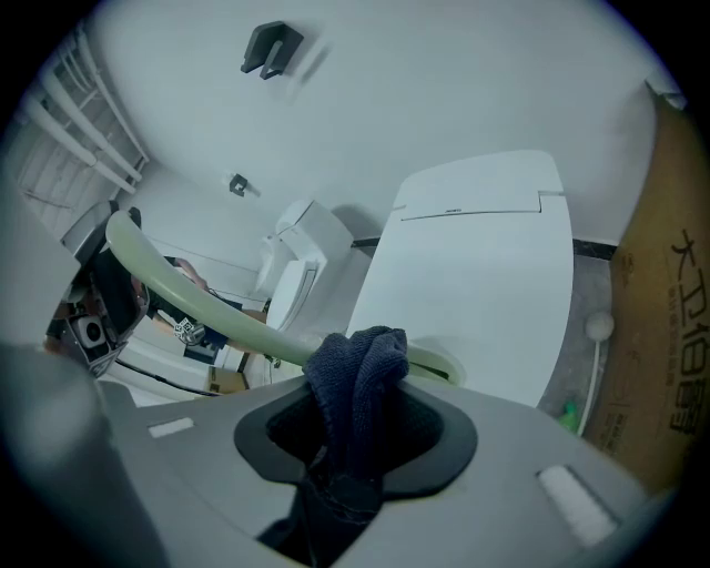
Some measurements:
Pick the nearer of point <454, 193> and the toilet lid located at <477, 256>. The toilet lid located at <477, 256> is closer to the camera.
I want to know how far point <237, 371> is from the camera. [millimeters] It's about 2238 mm away.
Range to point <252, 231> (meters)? I'd say 2.017 m.
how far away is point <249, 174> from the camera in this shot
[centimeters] Estimated at 97.2 cm.
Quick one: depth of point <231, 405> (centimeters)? About 5.3 cm from the camera.
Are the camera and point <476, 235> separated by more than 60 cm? no
